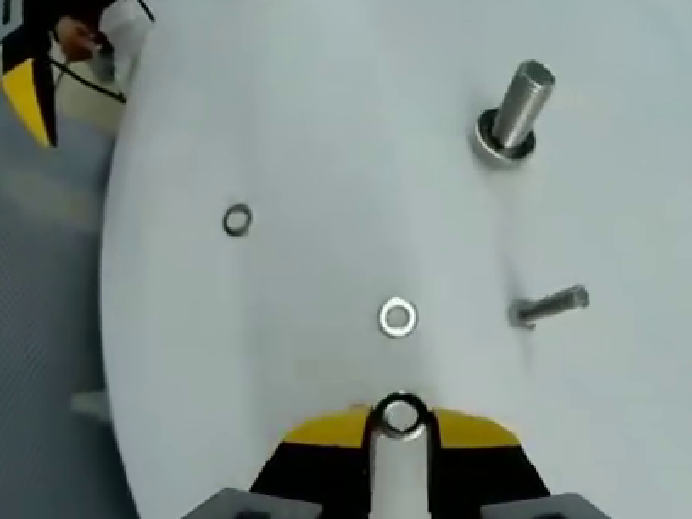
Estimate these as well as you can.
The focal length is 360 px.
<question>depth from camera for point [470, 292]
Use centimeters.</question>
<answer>17.2 cm</answer>
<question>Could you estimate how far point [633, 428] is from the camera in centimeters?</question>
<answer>13.8 cm</answer>
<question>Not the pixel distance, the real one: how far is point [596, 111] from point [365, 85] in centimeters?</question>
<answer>16.5 cm</answer>
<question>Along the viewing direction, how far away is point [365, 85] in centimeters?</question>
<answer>21.4 cm</answer>
